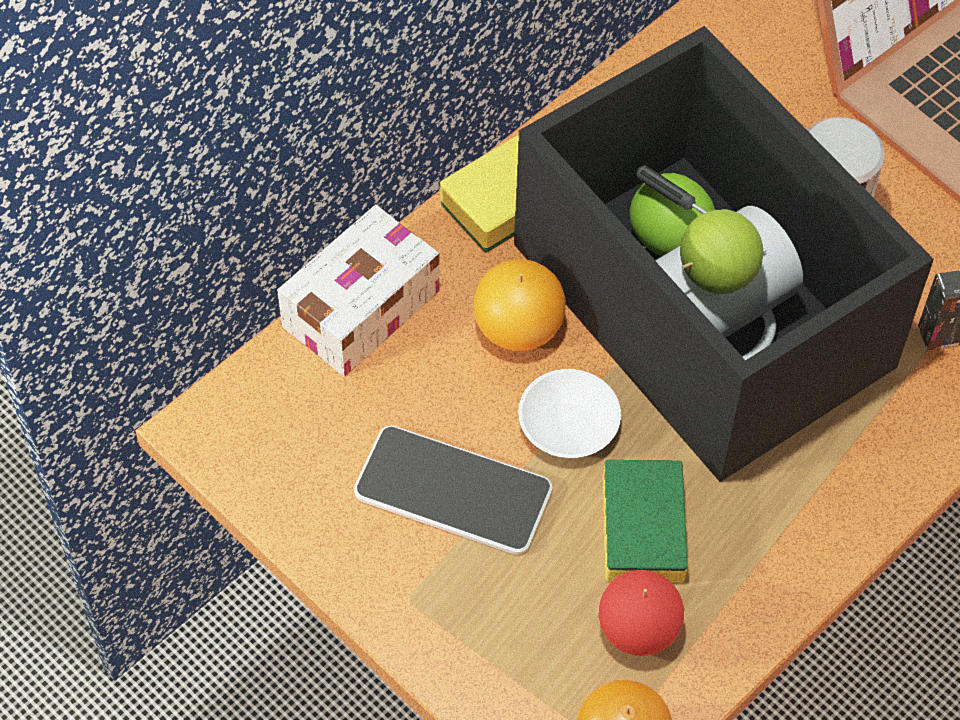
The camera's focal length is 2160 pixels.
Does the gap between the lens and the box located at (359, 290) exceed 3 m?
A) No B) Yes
A)
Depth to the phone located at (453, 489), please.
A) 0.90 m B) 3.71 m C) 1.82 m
C)
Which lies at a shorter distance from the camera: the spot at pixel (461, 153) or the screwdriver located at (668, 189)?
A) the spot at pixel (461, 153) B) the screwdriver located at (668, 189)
B)
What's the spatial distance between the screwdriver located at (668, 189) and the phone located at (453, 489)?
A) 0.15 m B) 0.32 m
B)
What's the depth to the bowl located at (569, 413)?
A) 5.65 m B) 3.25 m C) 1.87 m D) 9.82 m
C)
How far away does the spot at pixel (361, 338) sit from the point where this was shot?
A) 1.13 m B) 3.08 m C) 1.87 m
C)
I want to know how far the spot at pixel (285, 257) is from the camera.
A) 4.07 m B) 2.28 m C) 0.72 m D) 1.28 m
B)
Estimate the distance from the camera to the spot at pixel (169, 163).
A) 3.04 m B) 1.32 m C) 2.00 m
C)
